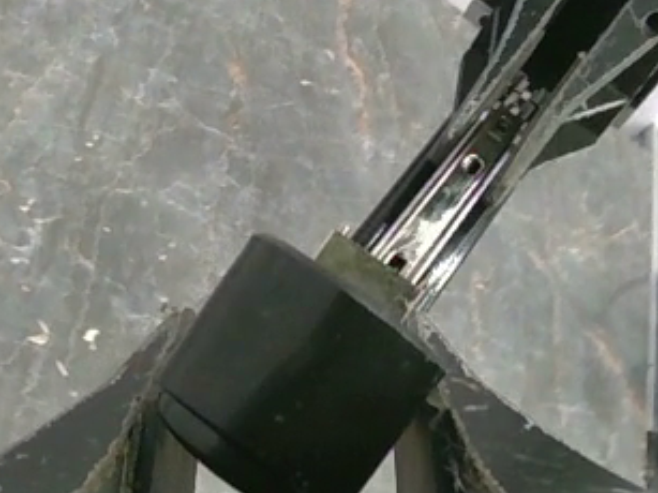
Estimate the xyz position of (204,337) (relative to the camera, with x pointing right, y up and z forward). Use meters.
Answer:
(-0.017, -0.012, 0.113)

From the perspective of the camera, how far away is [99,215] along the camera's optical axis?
1.443 ft

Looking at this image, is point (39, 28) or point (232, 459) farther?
point (39, 28)

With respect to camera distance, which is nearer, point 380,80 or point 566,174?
point 380,80

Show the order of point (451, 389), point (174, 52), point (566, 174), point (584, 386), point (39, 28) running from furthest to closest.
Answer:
point (566, 174)
point (584, 386)
point (174, 52)
point (39, 28)
point (451, 389)

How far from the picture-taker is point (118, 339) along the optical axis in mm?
408

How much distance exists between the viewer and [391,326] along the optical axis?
11.0 centimetres

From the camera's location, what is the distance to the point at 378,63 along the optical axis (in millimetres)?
657

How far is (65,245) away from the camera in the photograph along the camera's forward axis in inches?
16.55

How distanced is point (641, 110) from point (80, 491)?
0.86 metres

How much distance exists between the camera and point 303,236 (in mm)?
512

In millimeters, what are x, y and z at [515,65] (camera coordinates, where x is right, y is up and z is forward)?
(63, 62, 287)

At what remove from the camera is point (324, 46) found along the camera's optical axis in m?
0.63

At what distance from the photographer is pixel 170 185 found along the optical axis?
477 millimetres

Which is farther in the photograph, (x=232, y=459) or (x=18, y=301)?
(x=18, y=301)

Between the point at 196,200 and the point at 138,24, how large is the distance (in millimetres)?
136

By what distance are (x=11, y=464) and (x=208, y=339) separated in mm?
35

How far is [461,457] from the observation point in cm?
8.4

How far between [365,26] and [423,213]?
0.45m

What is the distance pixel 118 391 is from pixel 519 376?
472 millimetres

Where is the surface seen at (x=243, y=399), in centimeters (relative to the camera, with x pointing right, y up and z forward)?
(-1.1, -1.9, 10.7)

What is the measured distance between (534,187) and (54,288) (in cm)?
41.0

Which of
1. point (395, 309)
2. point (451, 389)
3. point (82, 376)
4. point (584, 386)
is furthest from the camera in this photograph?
point (584, 386)
